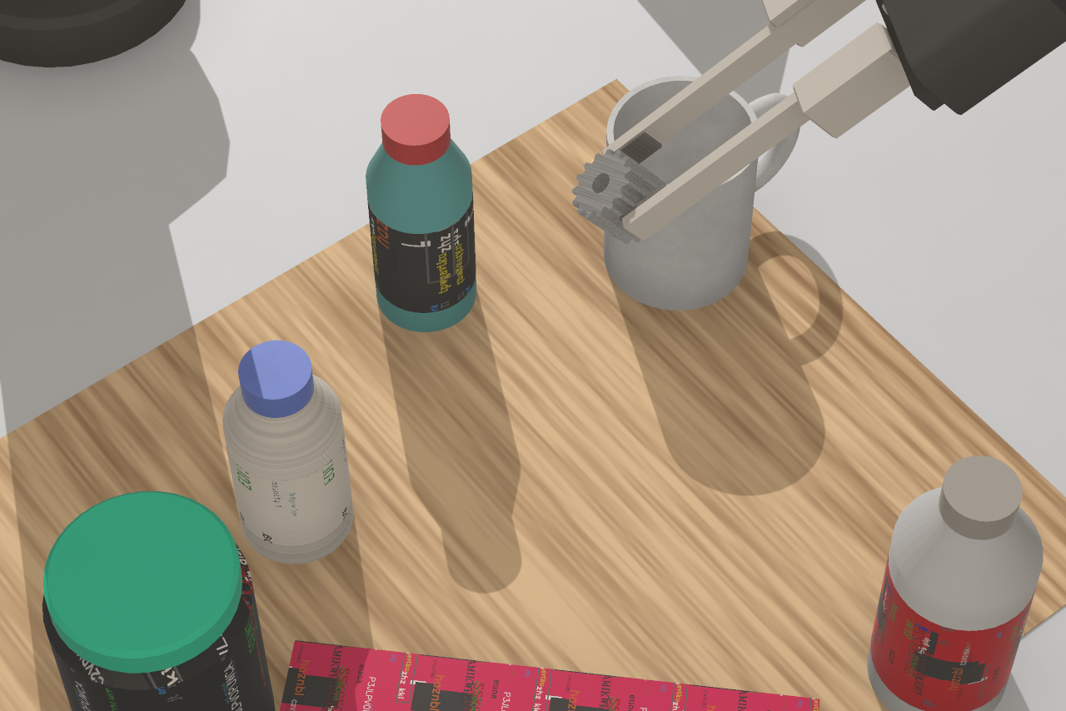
- Guess how far the jar at <154, 610> is from the lens. (in metres)
= 0.937
- which one is more distant the gear at <613, 191> or the spot at <425, 326>
= spot at <425, 326>
- How distant is the jar at <154, 610> from the bottle at <955, 593> in metres?
= 0.306
- Compute the depth of the spot at <704, 124> in camera coordinates. (in metres)
= 1.167
- Compared with the spot at <267, 611>, is the spot at <1016, 25> closer to the camera?
= Yep
- how far away is the bottle at <955, 593> from the camera in this shot
(in metres)
= 0.965
- By what amount is the spot at <869, 15> deeper than the spot at <880, 637> in metres?
= 0.264
